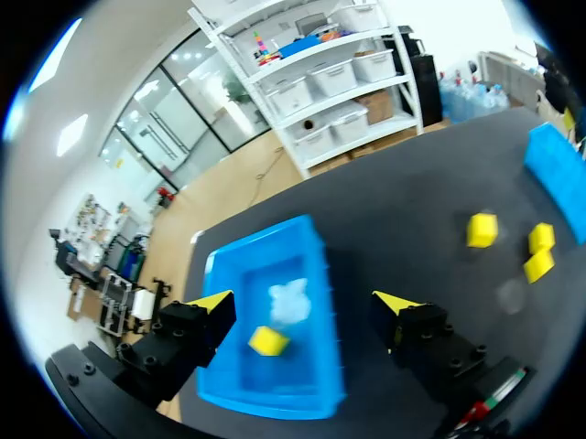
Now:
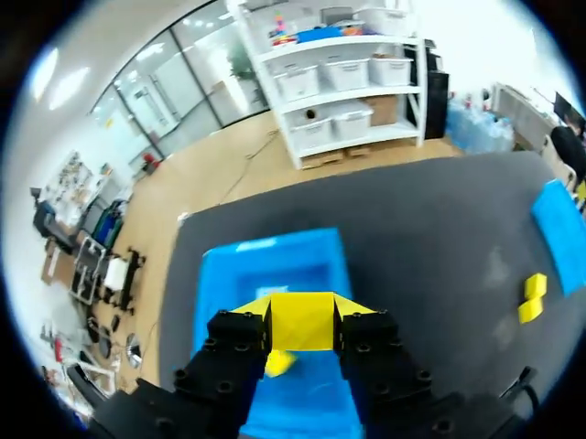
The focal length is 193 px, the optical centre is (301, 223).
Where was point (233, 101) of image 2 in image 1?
[237, 125]
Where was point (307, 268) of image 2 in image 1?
[297, 259]
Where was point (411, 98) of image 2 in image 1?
[402, 88]
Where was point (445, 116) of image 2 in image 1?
[440, 99]
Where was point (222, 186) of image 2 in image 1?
[238, 208]
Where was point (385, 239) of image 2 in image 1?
[368, 221]
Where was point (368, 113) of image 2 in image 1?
[363, 113]
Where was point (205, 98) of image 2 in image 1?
[209, 127]
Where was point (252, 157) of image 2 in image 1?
[262, 177]
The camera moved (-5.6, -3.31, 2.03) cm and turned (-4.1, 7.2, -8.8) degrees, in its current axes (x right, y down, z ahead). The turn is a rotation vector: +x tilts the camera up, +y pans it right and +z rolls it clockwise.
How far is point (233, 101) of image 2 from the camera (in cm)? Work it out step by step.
Match in image 1: (237, 125)
Lens distortion: too large to triangulate
Depth ≈ 253.6 cm
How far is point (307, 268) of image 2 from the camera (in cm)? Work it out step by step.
Match in image 1: (297, 259)
Lens distortion: small
Without the rotation = (297, 259) rotated by (4.1, -7.2, 8.8) degrees = (268, 242)
Parallax in x = 268 − 307 = -39 px
Pixels from centre = 268 − 301 = -33 px
Depth = (focal length × move right − pixels from centre × move ahead) / parallax = (193 × (-5.6) − (-33) × 2.03) / (-39) = (-1080.8 − (-66.99)) / (-39) = -1013.81 / (-39) = 26.0 cm
